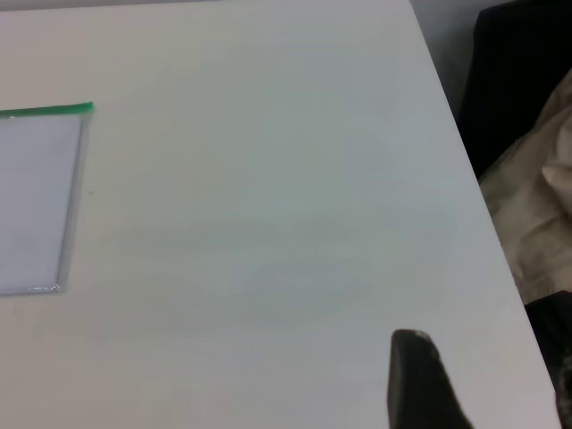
Q1. Which one's further back, the spot at pixel 405,382 or the spot at pixel 76,48?
Options: the spot at pixel 76,48 | the spot at pixel 405,382
A1. the spot at pixel 76,48

Q2. Looking at this photo, what's the depth of the spot at pixel 160,172?
Options: 6.3 in | 22.9 in | 12.0 in
A2. 22.9 in

Q3. Would the spot at pixel 130,365 be farther from the viewpoint than the spot at pixel 255,154?
Options: Yes | No
A3. No

Q4. Camera-to-spot at pixel 314,380 range?
Options: 8.1 in | 18.3 in | 12.2 in
A4. 18.3 in

Q5. Please report the distance between the lens and the spot at pixel 282,307.
Options: 28.3 in | 19.7 in
A5. 19.7 in

